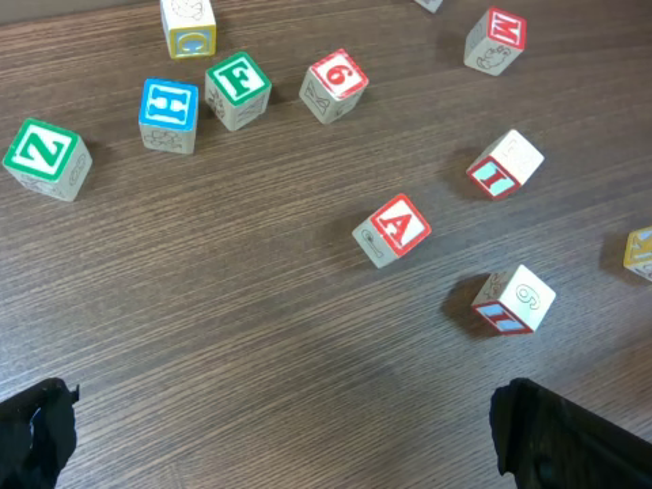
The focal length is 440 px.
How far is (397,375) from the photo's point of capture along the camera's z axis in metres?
0.267

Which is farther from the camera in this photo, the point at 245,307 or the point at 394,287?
the point at 394,287

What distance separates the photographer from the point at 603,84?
381 millimetres

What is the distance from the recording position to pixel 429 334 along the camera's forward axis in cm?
27.9

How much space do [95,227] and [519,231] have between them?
0.276 metres

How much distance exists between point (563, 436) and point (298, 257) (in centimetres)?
20.1

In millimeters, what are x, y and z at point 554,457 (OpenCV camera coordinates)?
(41, 38, 82)

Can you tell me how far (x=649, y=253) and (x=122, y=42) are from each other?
0.380 m

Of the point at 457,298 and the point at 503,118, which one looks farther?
the point at 503,118

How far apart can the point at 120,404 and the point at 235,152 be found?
0.160 meters

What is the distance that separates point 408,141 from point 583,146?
0.487 ft

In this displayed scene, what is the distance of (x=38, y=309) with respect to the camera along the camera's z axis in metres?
0.223

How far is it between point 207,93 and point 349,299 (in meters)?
0.156

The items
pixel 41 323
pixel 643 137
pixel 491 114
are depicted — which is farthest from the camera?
pixel 643 137

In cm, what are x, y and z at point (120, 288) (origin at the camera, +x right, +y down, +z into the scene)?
(-11.5, 2.5, 23.7)

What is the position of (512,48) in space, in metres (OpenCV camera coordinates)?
(0.132, -0.139, 0.321)

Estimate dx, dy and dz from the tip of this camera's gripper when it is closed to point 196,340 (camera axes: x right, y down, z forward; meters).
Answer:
(-0.064, 0.020, 0.146)

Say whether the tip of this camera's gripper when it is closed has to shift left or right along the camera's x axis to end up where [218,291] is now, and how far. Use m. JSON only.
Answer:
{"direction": "left", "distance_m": 0.054}

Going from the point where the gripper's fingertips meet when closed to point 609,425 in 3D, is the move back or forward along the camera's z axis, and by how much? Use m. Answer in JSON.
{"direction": "back", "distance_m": 0.020}

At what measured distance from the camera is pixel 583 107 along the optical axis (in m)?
0.367

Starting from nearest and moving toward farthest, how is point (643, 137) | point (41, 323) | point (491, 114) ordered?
1. point (41, 323)
2. point (491, 114)
3. point (643, 137)

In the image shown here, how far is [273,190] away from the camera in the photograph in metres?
0.277

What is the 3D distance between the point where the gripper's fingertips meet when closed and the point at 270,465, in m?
0.165

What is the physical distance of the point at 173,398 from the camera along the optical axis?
0.755 feet

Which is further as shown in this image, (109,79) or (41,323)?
(109,79)

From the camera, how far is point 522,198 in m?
0.326

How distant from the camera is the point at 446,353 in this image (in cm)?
27.9
